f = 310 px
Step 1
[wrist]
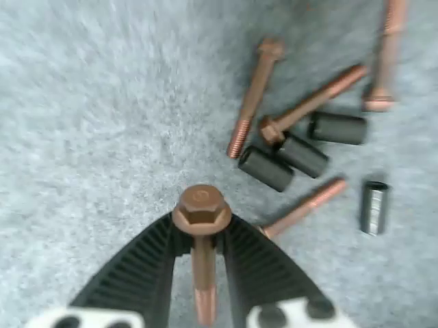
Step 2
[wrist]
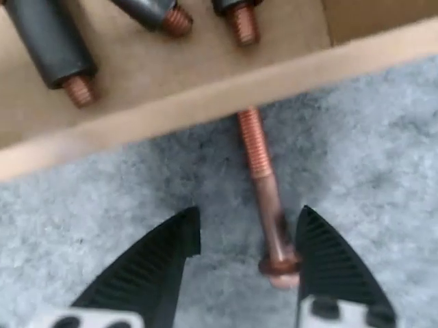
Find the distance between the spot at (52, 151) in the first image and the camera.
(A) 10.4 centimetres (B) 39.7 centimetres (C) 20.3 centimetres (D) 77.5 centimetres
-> C
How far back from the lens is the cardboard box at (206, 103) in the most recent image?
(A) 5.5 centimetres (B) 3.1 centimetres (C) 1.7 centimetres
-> A
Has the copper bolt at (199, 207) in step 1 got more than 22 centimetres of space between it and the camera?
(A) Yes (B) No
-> B
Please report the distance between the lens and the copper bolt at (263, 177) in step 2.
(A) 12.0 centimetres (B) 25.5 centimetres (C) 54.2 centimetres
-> A
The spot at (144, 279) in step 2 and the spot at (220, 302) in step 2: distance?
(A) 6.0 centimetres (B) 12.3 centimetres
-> A
